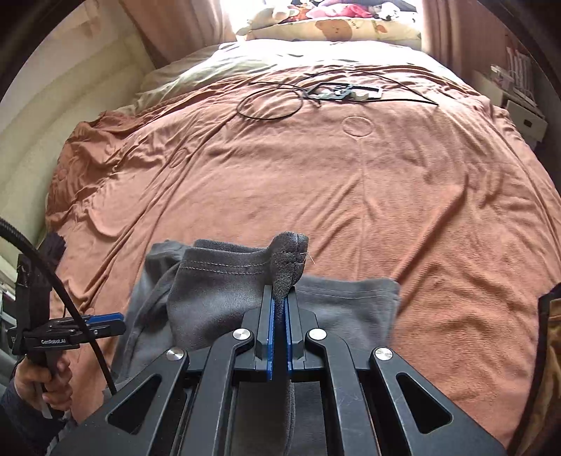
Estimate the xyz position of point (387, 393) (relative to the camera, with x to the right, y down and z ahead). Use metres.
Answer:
(0.032, 0.050, 0.049)

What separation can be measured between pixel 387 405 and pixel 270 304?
2.82 inches

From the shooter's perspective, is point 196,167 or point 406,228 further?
point 196,167

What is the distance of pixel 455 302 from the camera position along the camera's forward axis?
14.3 cm

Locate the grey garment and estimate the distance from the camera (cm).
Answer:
(224, 298), 13.4 cm

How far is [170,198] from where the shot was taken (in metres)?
0.339

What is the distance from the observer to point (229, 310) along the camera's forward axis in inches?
5.06

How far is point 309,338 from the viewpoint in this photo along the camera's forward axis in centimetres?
8.0

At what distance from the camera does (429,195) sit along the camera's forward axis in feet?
0.680

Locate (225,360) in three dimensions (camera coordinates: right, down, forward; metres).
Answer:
(-0.019, 0.044, 0.066)

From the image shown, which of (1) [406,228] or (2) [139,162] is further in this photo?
(2) [139,162]

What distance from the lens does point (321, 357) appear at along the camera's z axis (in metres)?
0.073

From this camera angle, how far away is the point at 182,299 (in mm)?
147

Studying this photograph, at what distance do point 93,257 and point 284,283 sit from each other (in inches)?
16.57

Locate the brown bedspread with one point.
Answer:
(351, 193)

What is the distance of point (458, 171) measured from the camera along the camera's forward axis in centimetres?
20.8

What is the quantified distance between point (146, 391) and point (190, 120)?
22.21 inches

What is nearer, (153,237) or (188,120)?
(153,237)

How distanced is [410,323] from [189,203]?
0.316 metres
